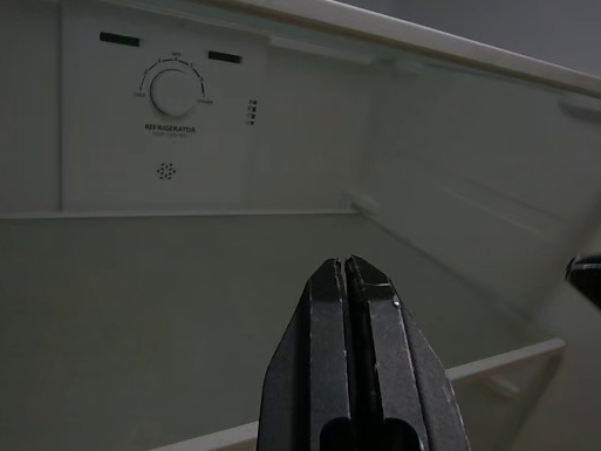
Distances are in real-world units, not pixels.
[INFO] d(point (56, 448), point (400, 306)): 17 cm
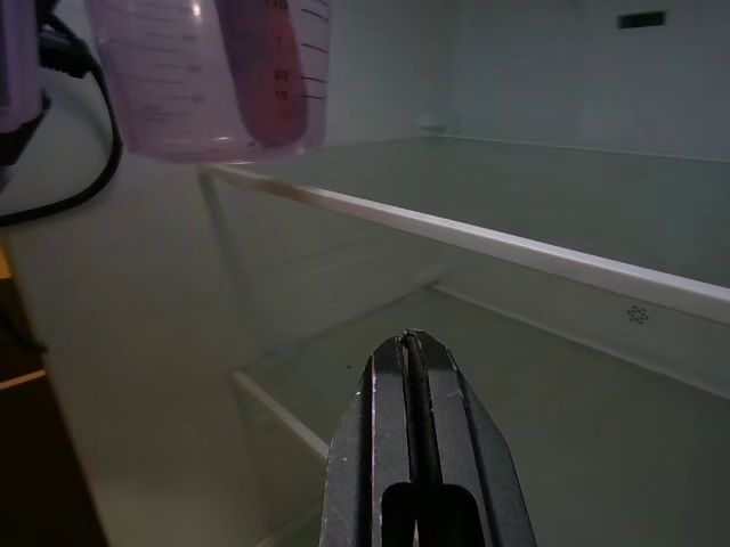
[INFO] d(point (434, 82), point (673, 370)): 36 cm
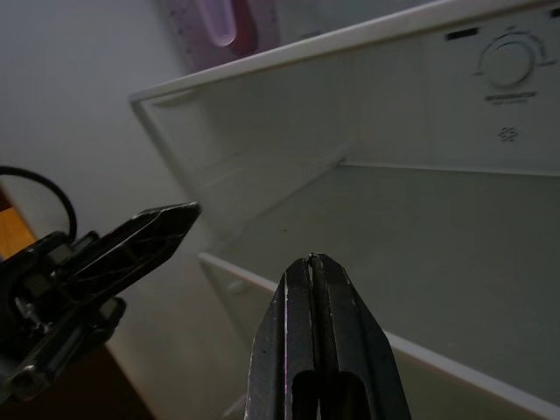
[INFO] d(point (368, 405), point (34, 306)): 16 cm
